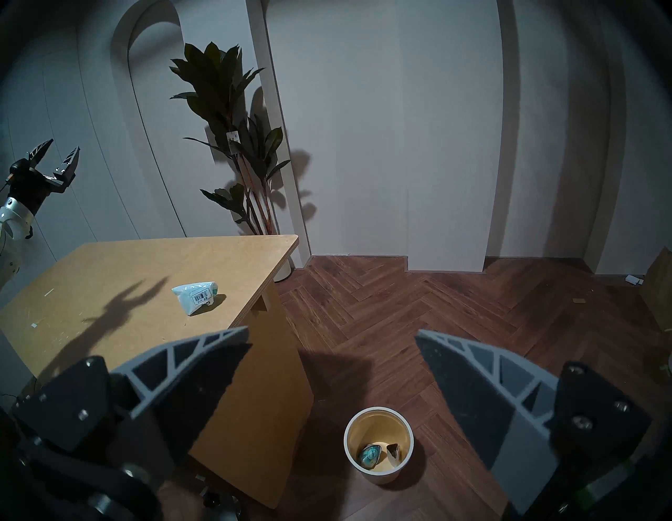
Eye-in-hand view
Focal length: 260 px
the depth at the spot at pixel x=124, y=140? 1.79 m.
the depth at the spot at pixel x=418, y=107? 1.24 m.
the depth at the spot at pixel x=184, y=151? 1.93 m.
